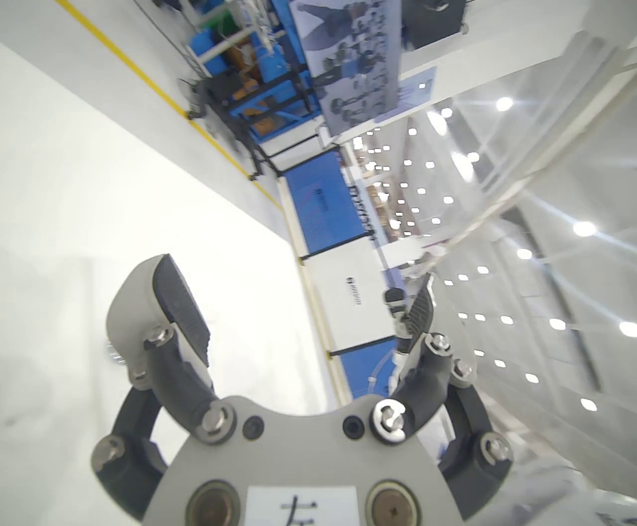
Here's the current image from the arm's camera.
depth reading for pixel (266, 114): 2.32 meters
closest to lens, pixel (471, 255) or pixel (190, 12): pixel (190, 12)
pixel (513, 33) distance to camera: 2.50 meters
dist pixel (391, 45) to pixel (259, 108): 1.37 meters
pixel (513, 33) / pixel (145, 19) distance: 3.95 meters
